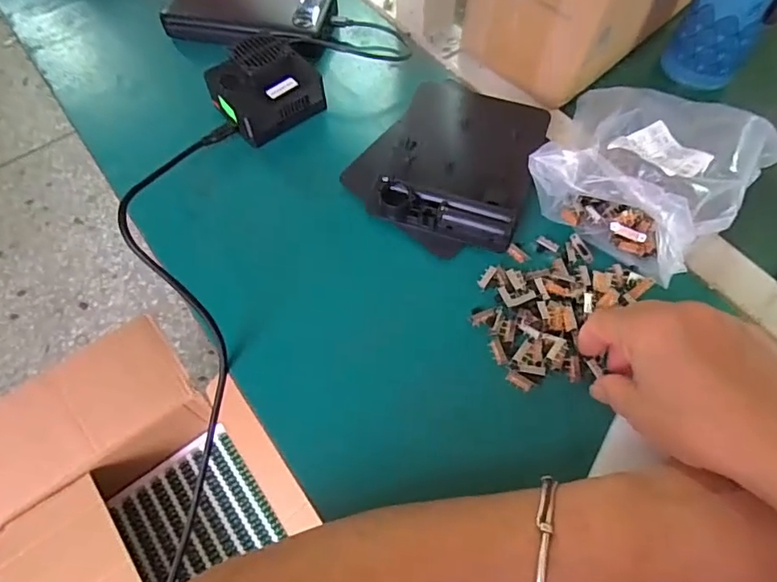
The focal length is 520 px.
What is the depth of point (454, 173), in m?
0.393
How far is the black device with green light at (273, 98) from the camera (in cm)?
43.6
